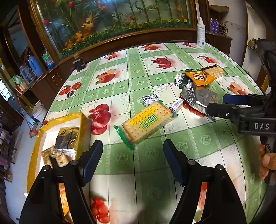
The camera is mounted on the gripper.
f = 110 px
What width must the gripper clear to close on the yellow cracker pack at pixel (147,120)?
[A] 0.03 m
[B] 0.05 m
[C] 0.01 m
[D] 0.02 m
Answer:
B
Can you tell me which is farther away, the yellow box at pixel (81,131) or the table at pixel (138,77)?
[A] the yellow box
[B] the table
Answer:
B
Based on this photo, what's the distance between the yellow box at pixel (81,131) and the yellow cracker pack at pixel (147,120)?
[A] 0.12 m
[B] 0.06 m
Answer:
A
